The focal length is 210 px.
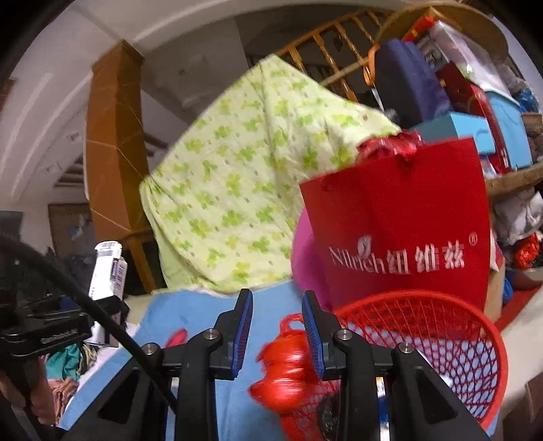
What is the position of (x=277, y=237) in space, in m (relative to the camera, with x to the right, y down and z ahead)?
(0.016, -0.009, 1.116)

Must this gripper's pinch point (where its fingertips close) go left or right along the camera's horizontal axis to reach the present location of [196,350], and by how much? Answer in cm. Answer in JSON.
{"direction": "left", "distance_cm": 3.1}

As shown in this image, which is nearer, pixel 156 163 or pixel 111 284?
pixel 111 284

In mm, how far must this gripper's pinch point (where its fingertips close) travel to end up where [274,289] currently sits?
723

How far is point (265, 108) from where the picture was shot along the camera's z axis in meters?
1.035

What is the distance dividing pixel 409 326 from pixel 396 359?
9.46 inches

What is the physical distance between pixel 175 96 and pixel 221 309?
3.346m

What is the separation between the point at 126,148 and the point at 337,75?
5.197ft

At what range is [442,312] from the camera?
19.5cm

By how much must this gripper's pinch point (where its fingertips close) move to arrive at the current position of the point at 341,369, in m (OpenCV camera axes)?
(0.024, 0.012, -0.065)

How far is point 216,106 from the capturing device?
1167 mm

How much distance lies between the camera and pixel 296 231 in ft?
2.528

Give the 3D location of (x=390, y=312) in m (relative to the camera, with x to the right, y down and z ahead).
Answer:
(0.163, 0.103, 0.249)

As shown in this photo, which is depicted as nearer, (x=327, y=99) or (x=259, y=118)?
(x=327, y=99)

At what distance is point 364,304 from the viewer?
0.256 meters

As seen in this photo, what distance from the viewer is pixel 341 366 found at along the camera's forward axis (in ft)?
0.211

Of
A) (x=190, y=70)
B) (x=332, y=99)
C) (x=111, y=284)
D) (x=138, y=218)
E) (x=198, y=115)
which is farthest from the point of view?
(x=198, y=115)

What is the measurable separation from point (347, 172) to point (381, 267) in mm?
158

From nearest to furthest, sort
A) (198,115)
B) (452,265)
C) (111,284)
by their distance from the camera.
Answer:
(111,284)
(452,265)
(198,115)

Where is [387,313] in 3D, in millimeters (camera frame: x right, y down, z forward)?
(159, 104, 250)

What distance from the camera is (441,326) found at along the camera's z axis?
194mm

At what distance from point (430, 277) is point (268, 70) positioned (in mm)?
1478

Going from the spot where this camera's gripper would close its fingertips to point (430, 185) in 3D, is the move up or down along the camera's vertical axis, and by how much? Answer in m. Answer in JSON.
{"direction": "up", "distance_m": 0.105}

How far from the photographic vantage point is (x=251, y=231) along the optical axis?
1.160m

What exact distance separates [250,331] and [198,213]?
862mm

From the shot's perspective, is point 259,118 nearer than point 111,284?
No

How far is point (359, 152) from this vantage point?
519 mm
